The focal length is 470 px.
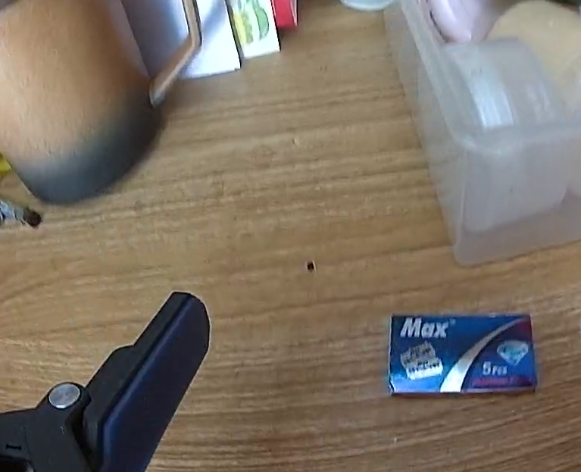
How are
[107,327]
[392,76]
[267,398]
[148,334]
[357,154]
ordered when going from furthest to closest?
[392,76]
[357,154]
[107,327]
[267,398]
[148,334]

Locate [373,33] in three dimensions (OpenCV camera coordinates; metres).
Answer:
(0.046, -0.117, 0.249)

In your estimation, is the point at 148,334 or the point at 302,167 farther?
the point at 302,167

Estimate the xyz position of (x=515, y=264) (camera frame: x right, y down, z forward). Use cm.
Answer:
(8.2, 1.2, 15.8)

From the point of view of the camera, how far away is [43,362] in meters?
0.17

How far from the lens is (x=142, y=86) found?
0.20 m

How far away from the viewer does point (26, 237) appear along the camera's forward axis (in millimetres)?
211

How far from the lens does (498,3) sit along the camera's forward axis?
16.3 cm

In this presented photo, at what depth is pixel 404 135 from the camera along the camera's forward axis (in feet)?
0.66

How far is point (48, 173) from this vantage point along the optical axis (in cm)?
19.2

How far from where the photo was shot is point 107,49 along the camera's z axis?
0.17 meters

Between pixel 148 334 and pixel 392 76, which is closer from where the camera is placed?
pixel 148 334

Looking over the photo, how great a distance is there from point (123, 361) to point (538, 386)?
0.12m

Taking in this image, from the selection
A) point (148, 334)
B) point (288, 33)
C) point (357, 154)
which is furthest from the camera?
point (288, 33)

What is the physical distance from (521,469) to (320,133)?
162 millimetres

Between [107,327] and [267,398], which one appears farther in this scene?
[107,327]

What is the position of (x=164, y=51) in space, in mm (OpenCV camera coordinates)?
(-67, -89, 218)

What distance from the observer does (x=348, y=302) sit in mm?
164

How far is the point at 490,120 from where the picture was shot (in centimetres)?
11.4

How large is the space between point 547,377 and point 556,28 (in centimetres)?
12.5

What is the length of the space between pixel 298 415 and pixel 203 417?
0.03m

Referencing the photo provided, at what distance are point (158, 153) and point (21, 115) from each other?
7.6 cm

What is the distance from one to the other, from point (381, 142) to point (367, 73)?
1.98 inches
